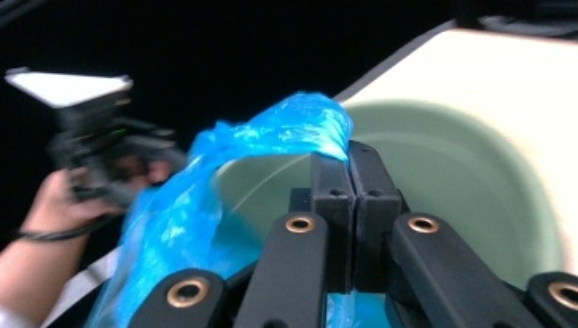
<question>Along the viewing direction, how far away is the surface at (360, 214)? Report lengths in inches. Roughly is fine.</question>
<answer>3 in</answer>
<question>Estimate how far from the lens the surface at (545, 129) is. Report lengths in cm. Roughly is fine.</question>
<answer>39 cm</answer>
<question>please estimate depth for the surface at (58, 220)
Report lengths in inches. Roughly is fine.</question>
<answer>16 in</answer>
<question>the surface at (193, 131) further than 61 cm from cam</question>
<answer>Yes</answer>
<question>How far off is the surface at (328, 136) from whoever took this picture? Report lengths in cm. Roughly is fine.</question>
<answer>12 cm</answer>
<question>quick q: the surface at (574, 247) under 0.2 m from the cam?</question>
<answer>No</answer>
